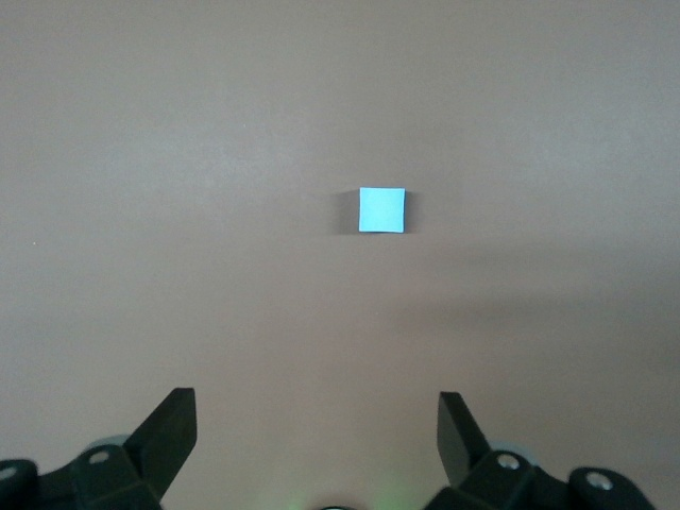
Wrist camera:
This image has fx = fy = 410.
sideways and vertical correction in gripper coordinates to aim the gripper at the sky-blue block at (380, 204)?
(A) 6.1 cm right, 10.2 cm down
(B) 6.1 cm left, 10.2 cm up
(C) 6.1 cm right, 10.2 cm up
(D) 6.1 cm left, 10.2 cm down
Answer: C
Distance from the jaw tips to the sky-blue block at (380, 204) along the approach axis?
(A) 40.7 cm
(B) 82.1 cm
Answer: A
